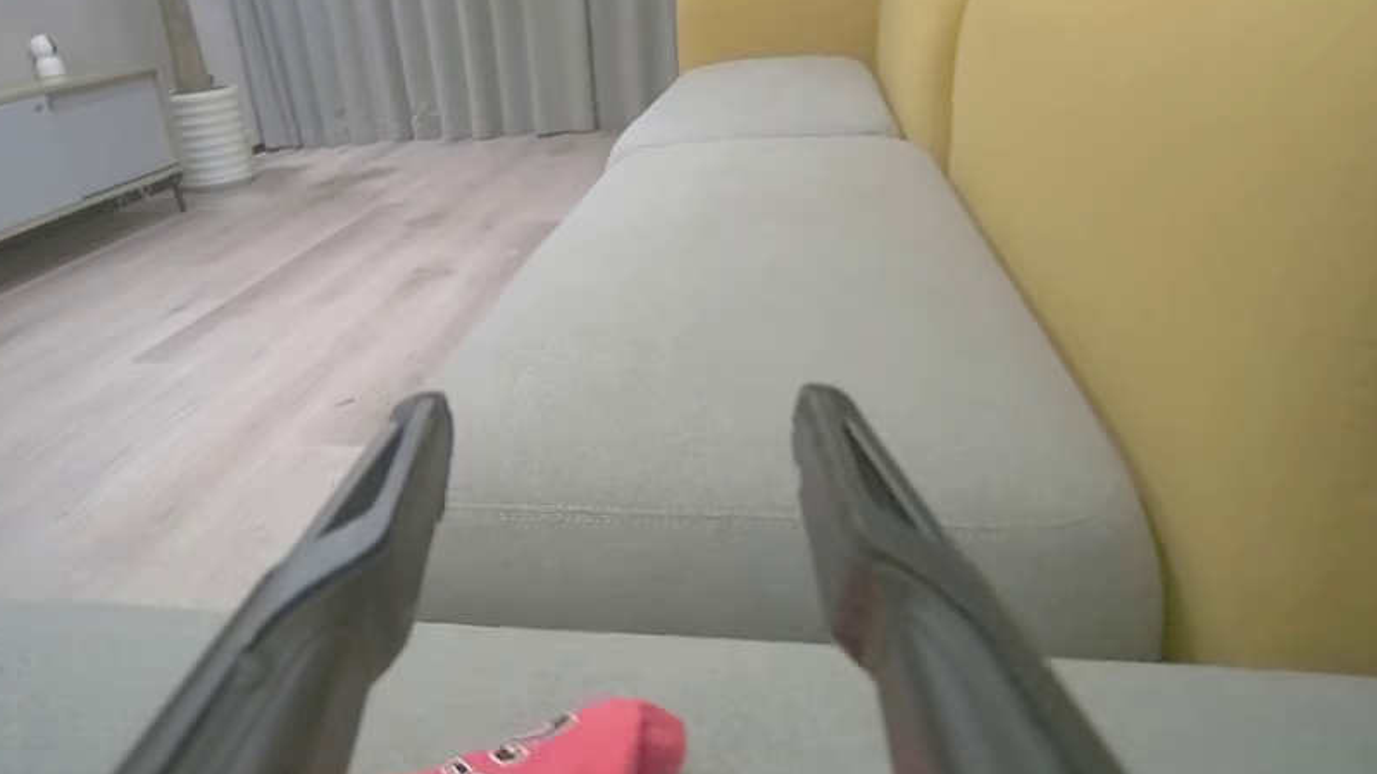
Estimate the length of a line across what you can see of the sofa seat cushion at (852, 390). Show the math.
Real size ~ 51.3 cm
Edges: (444, 368), (1084, 403)
Size in pixels = sqrt((1084 - 444)**2 + (403 - 368)**2) = 641 px
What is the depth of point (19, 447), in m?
1.464
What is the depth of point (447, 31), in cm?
372.3
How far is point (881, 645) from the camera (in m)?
0.079
